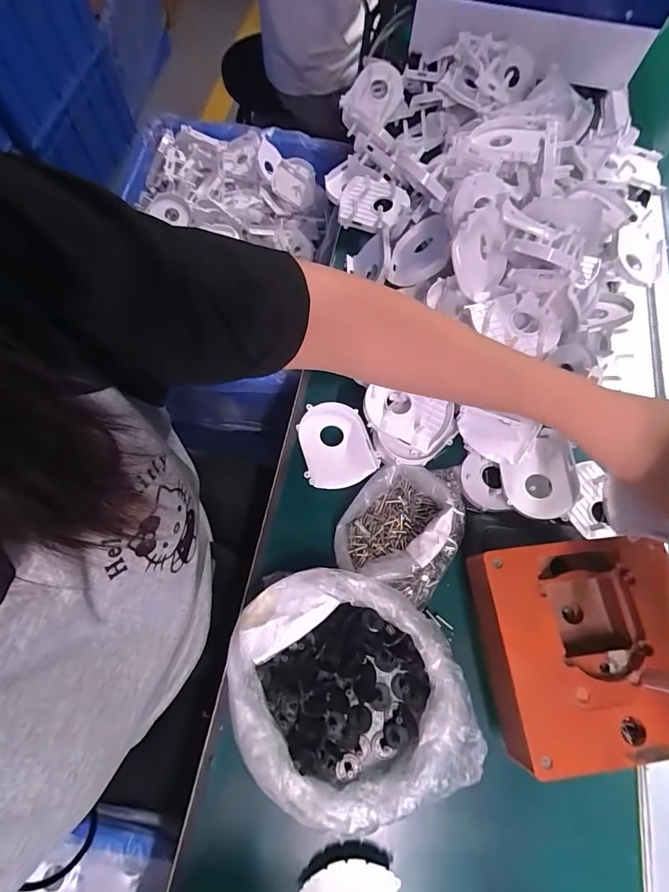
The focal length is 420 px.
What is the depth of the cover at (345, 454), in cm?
41.5
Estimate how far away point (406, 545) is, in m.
0.37
